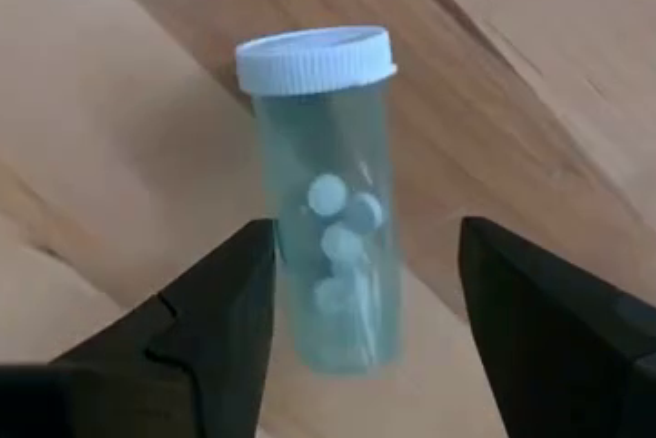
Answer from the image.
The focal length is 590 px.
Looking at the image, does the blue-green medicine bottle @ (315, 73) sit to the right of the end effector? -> no
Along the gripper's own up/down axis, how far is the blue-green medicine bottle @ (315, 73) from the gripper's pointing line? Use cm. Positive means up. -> 3.2
